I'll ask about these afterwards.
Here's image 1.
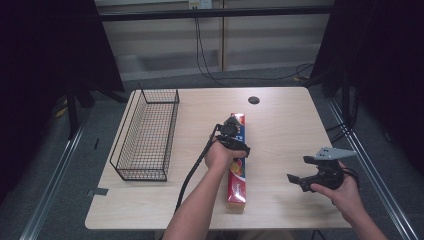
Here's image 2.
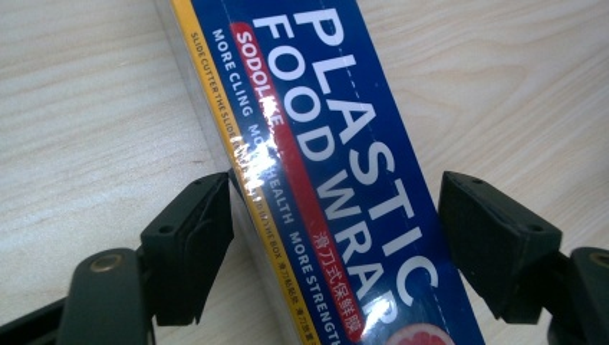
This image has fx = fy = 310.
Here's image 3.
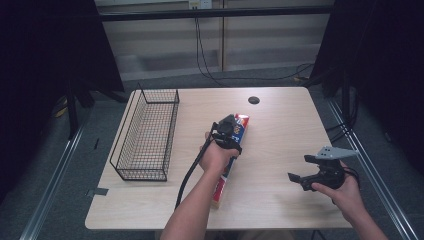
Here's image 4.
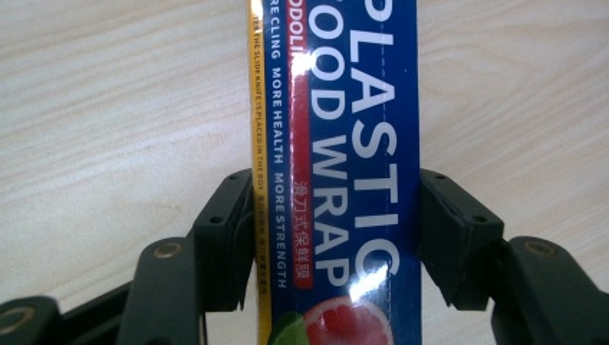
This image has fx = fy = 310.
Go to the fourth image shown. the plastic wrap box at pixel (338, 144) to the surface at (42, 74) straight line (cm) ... 12.7
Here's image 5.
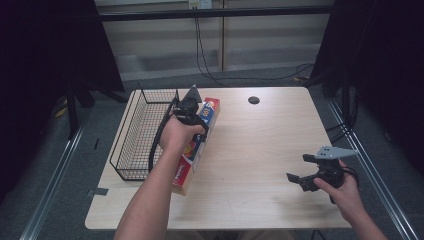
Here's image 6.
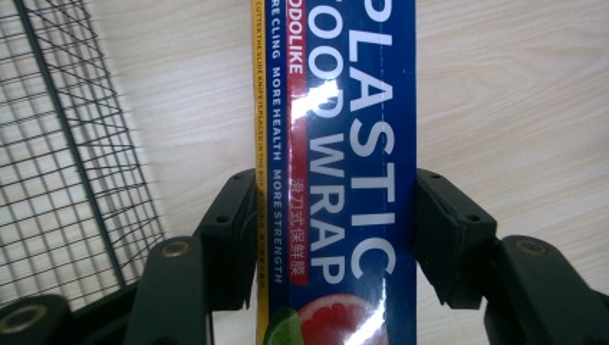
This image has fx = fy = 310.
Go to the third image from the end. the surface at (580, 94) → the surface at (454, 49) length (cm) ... 7.3
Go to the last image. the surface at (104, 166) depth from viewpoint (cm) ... 21.9
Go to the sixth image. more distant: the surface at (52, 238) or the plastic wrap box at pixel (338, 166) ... surface at (52, 238)
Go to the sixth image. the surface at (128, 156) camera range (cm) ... 22.1
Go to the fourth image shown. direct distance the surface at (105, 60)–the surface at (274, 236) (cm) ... 10.9
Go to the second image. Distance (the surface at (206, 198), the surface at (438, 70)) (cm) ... 13.5
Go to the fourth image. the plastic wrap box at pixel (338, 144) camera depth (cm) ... 7.9
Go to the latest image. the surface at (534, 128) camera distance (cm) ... 26.1
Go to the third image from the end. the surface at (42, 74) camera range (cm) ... 12.5
